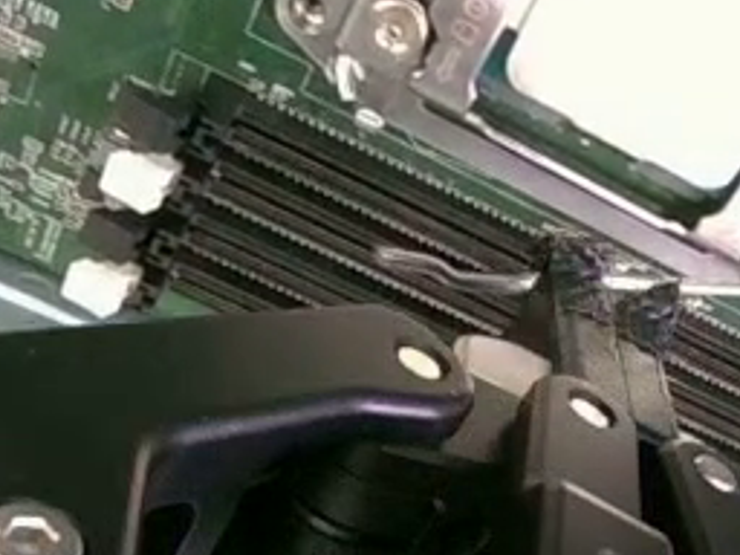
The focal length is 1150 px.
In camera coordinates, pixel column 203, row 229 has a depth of 19.0 cm.
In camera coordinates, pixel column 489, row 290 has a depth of 18.7 cm.
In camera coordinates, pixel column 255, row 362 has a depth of 10.1 cm.
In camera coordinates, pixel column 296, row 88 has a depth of 18.1 cm.
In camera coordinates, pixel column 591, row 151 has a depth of 17.7 cm.
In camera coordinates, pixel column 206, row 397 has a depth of 9.4 cm.
